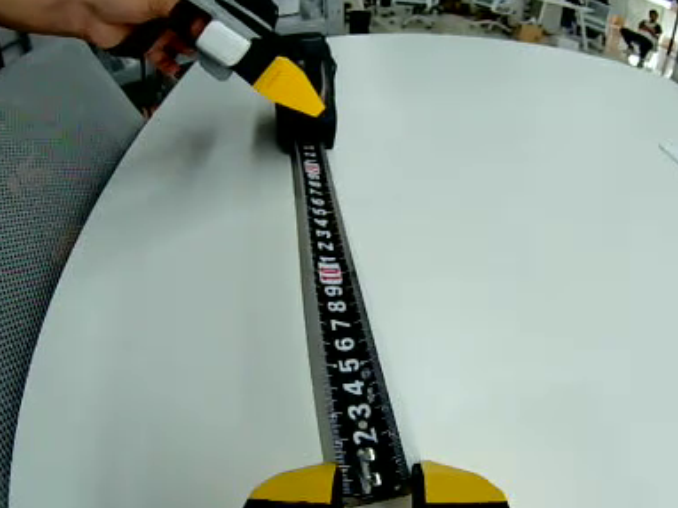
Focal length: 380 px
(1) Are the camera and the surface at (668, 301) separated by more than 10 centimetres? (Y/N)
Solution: Y
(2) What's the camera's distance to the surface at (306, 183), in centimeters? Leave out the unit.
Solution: 23.2
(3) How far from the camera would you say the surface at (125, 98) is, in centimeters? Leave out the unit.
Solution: 36.8
